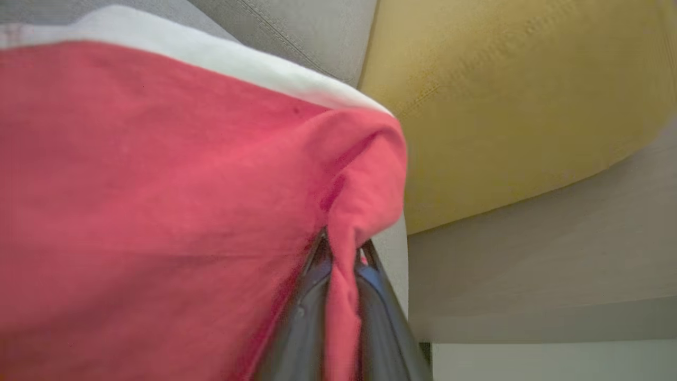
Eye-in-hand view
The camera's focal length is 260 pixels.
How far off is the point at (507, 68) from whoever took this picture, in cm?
roughly 28.8 centimeters
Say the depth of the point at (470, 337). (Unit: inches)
roughly 22.5 inches
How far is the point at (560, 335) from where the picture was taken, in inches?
roughly 18.4 inches
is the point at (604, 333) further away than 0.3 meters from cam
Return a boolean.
true
